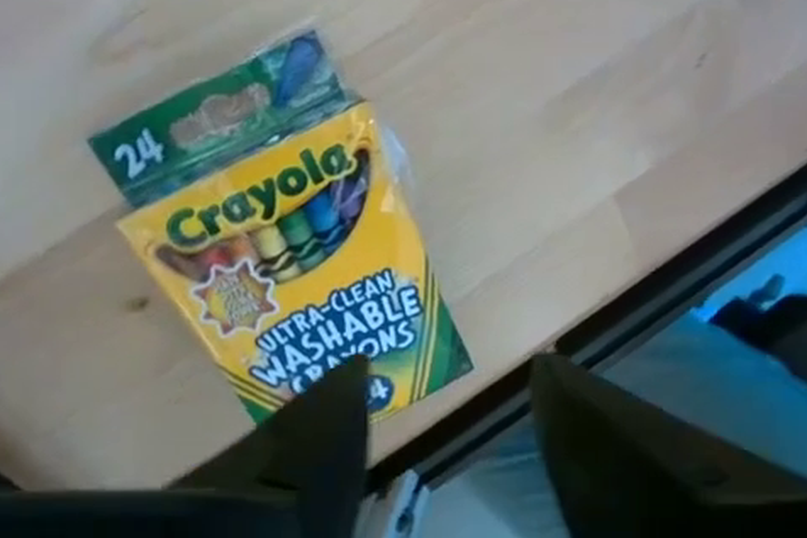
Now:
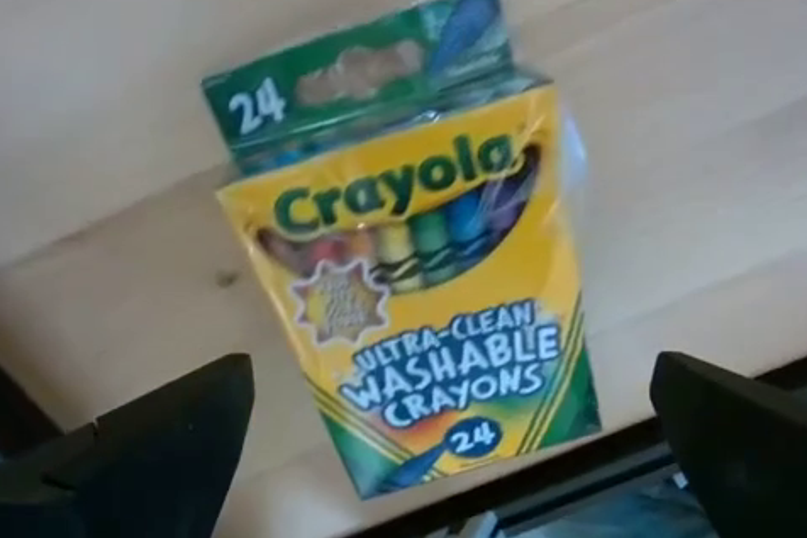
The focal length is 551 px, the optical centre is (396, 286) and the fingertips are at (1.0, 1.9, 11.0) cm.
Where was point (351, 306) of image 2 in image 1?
[245, 298]
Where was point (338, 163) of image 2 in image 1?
[212, 185]
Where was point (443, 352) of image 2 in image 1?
[328, 324]
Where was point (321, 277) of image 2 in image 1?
[216, 278]
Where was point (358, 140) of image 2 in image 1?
[225, 165]
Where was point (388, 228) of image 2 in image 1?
[262, 231]
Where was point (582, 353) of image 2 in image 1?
[440, 306]
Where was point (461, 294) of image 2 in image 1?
[332, 273]
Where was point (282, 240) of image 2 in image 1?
[178, 254]
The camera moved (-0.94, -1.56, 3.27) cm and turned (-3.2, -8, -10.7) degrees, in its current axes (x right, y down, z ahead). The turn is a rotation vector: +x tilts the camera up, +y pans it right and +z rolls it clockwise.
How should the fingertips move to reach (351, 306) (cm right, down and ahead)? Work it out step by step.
In image 1: (245, 298)
Lens distortion: small
Corrected for the turn = (245, 298) rotated by (3.2, 8, 10.7) degrees = (328, 247)
Shift in y = 247 - 306 = -59 px
Pixels from centre = 247 - 286 = -39 px
Depth = (focal length * move down - pixels from centre * move ahead) / shift = (551 * (-1.56) - (-39) * 3.27) / (-59) = (-859.56 - (-127.53)) / (-59) = -732.03 / (-59) = 12.4 cm
Right of the camera = (x - centre x) * depth / focal length = (351 - 396) * 12.4 / 551 = -1.0 cm
Down from the camera = (y - centre y) * depth / focal length = (306 - 286) * 12.4 / 551 = 0.5 cm
From the fingertips = (right, down, depth) - fingertips = (-1.0, 0.5, 12.4) - (1.0, 1.9, 11.0) = (-2.0, -1.4, 1.4) cm
Between the fingers? no
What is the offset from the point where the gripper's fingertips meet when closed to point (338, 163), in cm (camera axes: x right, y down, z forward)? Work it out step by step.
In image 1: (212, 185)
Lens distortion: small
Corrected for the turn = (212, 185) rotated by (3.2, 8, 10.7) degrees = (316, 132)
Shift in y = 132 - 163 = -31 px
Pixels from centre = 132 - 286 = -154 px
Depth = (focal length * move down - pixels from centre * move ahead) / shift = (551 * (-1.56) - (-154) * 3.27) / (-31) = (-859.56 - (-503.58)) / (-31) = -355.98 / (-31) = 11.5 cm
Right of the camera = (x - centre x) * depth / focal length = (338 - 396) * 11.5 / 551 = -1.2 cm
Down from the camera = (y - centre y) * depth / focal length = (163 - 286) * 11.5 / 551 = -2.6 cm
From the fingertips = (right, down, depth) - fingertips = (-1.2, -2.6, 11.5) - (1.0, 1.9, 11.0) = (-2.2, -4.5, 0.5) cm
Between the fingers? no
